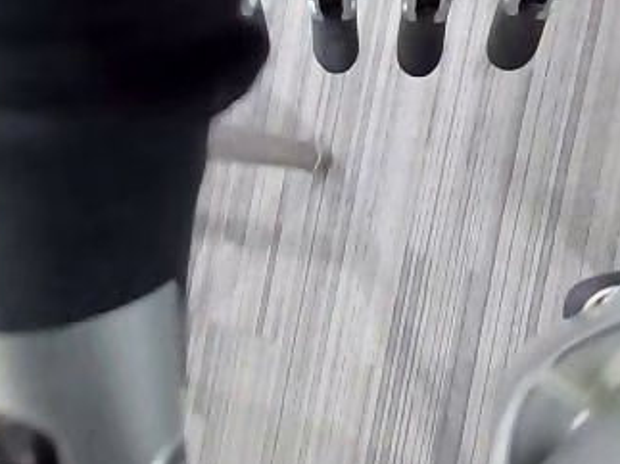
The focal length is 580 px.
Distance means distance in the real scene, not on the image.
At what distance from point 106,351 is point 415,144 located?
0.572 meters

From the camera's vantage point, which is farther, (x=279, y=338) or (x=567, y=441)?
(x=279, y=338)

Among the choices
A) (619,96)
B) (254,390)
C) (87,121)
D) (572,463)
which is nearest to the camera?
(87,121)

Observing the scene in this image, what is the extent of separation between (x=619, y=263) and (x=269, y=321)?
38.1cm

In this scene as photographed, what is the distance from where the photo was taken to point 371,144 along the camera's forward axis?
644 millimetres

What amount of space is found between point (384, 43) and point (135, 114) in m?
0.617

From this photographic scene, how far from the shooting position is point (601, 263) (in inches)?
21.27

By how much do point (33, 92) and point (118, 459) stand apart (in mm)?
53

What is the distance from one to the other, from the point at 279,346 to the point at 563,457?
55.3cm

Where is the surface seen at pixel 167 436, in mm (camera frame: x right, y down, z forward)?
(-20, 29, 88)

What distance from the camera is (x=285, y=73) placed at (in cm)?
69.3

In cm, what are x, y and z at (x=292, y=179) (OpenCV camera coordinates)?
(-2.0, -6.3, 68.8)

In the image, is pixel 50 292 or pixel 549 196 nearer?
pixel 50 292

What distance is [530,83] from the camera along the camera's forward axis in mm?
565

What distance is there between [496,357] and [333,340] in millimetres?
178

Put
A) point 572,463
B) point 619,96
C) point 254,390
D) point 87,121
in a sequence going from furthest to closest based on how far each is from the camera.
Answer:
1. point 254,390
2. point 619,96
3. point 572,463
4. point 87,121

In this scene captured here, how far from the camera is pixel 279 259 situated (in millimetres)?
697

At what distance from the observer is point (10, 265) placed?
0.067m

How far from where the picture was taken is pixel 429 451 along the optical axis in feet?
2.030

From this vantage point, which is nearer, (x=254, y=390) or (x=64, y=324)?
(x=64, y=324)

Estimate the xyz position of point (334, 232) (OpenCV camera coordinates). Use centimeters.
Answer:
(2.9, 0.0, 66.5)

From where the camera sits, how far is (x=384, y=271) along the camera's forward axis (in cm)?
63.8

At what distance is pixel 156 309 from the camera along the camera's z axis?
78 mm
